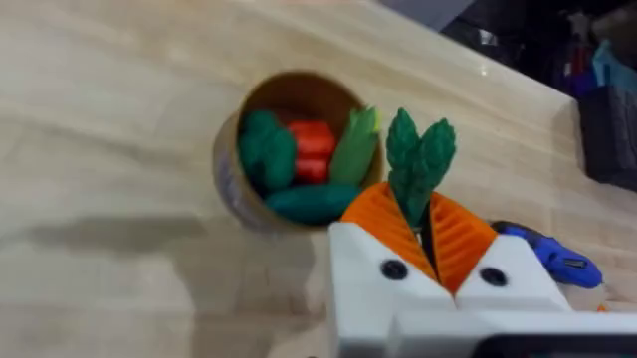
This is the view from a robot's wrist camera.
> Check whether the distance from the camera to the bucket at (231, 173) is below 10 cm.
(a) Yes (b) No
(b)
> From the camera, how far is the spot at (105, 283)?
(a) 6.1 cm (b) 17.8 cm (c) 10.4 cm (d) 30.3 cm
(d)
> How far are the spot at (327, 101) and the bucket at (231, 173) from each other?
(a) 12.2 cm (b) 2.6 cm (c) 5.6 cm (d) 1.2 cm
(a)
> What is the direct line distance between the spot at (60, 269) and the spot at (51, 41)?
(a) 20.0 cm (b) 39.5 cm (c) 10.2 cm
(a)
> Looking at this photo, what's the depth of the spot at (51, 41)?
(a) 52.8 cm (b) 32.1 cm
(b)
